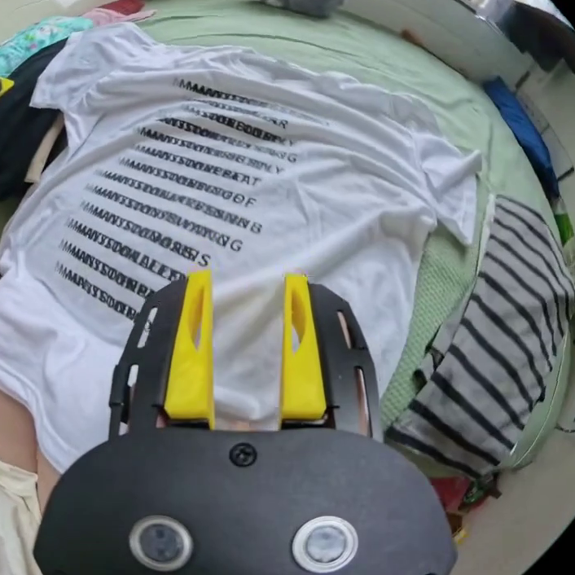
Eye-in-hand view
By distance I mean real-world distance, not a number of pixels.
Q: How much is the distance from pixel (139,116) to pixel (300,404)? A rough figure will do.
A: About 35 cm.
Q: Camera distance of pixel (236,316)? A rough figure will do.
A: About 18 cm.
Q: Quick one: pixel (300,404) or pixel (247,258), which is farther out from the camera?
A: Pixel (247,258).
